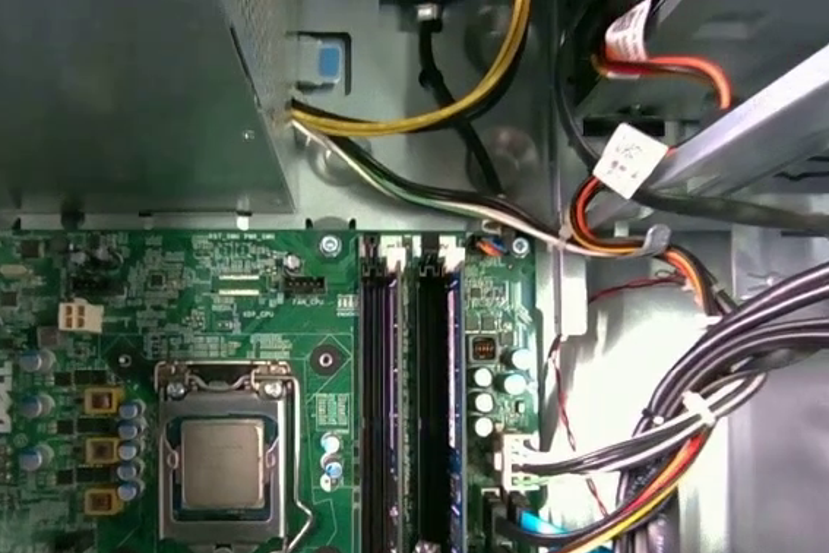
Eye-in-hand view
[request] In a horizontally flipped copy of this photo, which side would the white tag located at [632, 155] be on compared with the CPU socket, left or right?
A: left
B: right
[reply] A
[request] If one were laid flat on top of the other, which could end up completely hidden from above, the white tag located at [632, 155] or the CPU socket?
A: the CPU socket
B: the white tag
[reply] B
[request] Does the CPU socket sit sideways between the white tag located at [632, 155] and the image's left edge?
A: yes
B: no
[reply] A
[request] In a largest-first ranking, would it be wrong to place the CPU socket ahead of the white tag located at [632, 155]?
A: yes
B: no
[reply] B
